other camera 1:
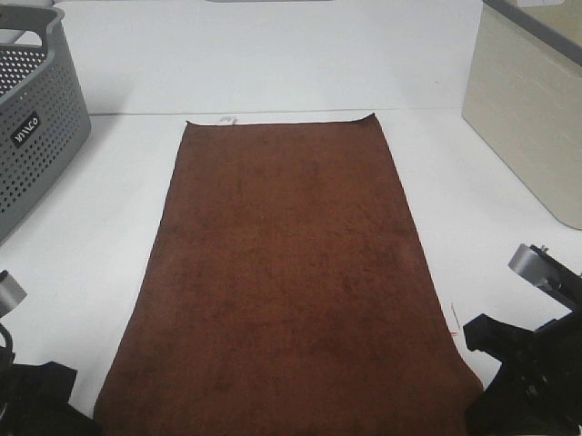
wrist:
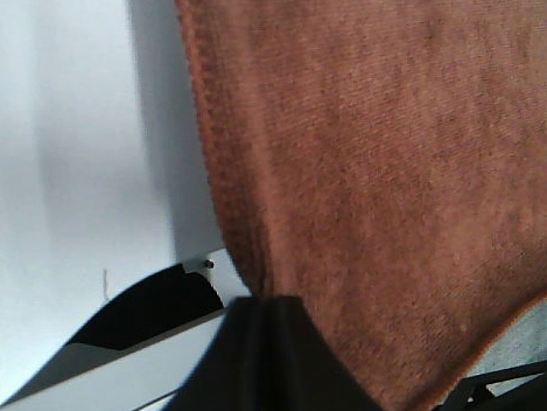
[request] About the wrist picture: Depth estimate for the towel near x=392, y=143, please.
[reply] Approx. 7.4 inches.
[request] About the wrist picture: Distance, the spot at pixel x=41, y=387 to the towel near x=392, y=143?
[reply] Approx. 4.9 inches.
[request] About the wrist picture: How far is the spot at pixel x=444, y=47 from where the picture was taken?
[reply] Approx. 8.0 inches.
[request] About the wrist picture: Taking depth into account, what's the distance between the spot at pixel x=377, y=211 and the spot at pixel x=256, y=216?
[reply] Approx. 2.1 inches.
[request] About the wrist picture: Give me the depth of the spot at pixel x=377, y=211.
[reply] Approx. 7.2 inches.
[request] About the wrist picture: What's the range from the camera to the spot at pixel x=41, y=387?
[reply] Approx. 6.0 inches.
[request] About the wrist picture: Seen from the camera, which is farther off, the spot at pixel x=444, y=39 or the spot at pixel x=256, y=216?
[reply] The spot at pixel x=444, y=39.
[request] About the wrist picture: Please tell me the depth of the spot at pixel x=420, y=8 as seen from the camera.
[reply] Approx. 7.6 inches.
